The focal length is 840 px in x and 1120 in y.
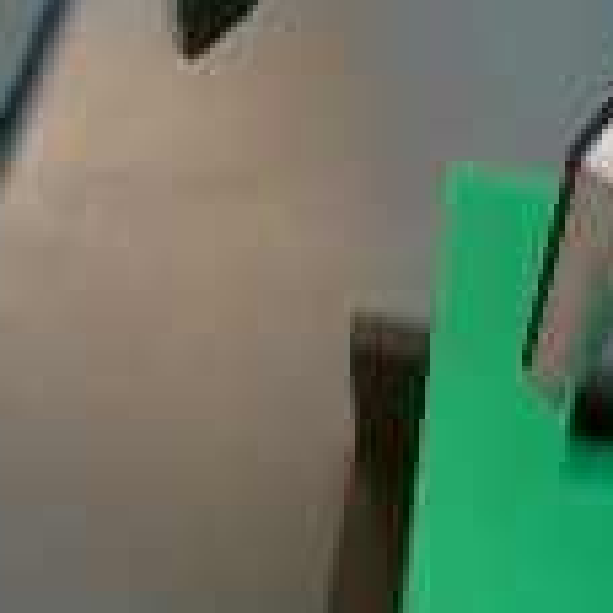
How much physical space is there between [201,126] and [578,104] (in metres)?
0.136

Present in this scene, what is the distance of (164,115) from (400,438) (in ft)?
0.452

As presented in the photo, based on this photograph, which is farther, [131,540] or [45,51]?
[45,51]

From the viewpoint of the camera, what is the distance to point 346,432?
0.833ft

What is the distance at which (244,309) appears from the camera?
0.275m

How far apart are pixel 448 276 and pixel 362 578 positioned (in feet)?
0.270

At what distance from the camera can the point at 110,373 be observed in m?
0.269

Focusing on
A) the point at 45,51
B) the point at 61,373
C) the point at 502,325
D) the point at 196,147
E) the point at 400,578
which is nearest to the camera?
the point at 502,325

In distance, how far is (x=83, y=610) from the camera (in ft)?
0.780

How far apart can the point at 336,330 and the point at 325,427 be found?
0.086 ft

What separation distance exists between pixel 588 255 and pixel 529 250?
0.054 meters

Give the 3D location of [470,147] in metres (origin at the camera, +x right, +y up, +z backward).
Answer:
(0.058, 0.042, -0.296)

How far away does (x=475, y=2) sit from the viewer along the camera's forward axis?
0.326 m

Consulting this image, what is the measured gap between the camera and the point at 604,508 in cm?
17.1

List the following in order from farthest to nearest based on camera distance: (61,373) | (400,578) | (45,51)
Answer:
(45,51)
(61,373)
(400,578)

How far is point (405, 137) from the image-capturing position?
0.300 meters

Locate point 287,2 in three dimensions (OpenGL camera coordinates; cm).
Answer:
(-0.7, 9.0, -33.3)

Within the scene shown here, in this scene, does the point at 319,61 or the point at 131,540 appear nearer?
the point at 131,540

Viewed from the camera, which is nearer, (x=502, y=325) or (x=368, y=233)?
(x=502, y=325)

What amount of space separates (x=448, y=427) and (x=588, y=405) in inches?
1.77

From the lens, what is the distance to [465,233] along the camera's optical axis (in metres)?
0.173

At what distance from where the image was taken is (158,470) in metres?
0.253

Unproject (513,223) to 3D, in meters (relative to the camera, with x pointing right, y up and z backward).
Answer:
(0.042, 0.013, -0.170)
